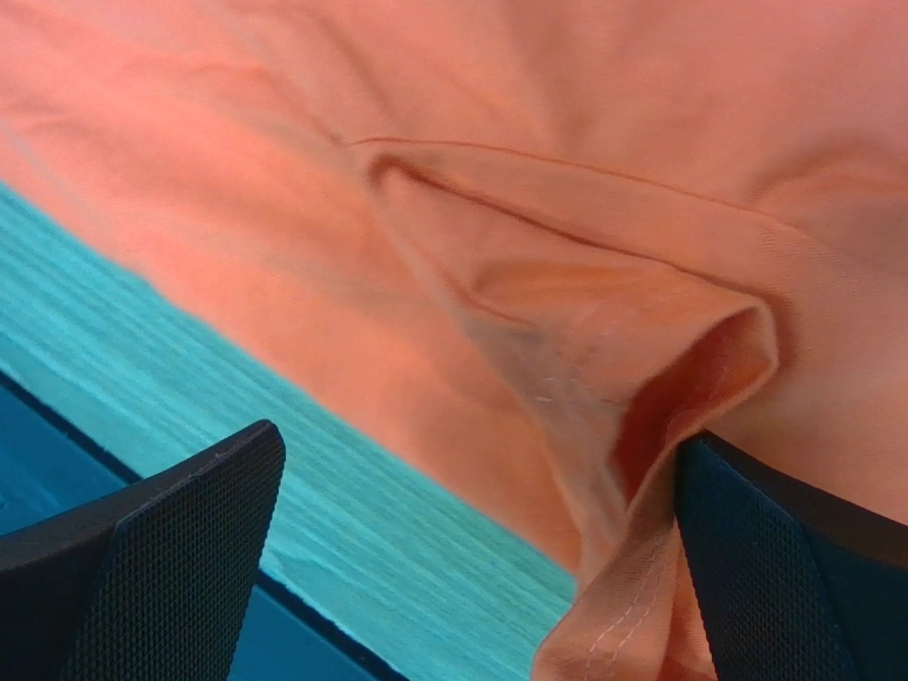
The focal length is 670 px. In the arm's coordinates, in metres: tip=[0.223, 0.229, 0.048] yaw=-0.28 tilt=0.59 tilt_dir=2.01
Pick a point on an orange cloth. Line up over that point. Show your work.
Orange cloth: pixel (606, 358)
Spot straight below the gripper: (517, 384)
Offset right in the image ≈ 0.025 m
Offset up in the image ≈ 0.015 m
Image right, in the arm's axes = (cos(yaw), sin(yaw)) = (cos(-0.28), sin(-0.28)) = (0.961, -0.276)
Image up, in the arm's axes = (-sin(yaw), cos(yaw)) = (0.276, 0.961)
Move = offset right × image right + offset up × image up = 0.025 × (0.961, -0.276) + 0.015 × (0.276, 0.961) = (0.028, 0.008) m
Target = tip + move = (0.223, 0.229) + (0.028, 0.008) = (0.251, 0.237) m
Distance to move = √(0.028² + 0.008²) = 0.029 m
Already lined up (within 0.02 m)? 0.029 ≥ 0.02, so no
